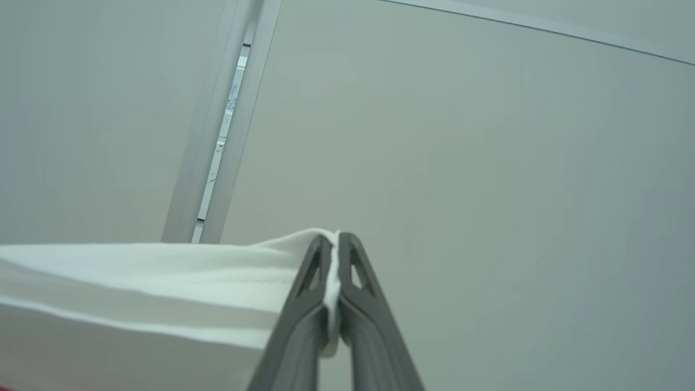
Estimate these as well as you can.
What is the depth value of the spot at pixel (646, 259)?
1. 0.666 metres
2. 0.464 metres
2. 0.464 metres
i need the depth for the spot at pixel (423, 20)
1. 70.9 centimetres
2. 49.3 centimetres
2. 49.3 centimetres
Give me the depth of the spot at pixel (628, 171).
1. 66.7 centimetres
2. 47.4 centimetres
2. 47.4 centimetres
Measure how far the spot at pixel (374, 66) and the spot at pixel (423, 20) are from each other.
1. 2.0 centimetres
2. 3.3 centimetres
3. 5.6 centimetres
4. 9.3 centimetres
4. 9.3 centimetres
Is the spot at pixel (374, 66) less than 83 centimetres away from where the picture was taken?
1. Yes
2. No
1. Yes
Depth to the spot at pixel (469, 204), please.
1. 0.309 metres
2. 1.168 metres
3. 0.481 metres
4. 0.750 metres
3. 0.481 metres
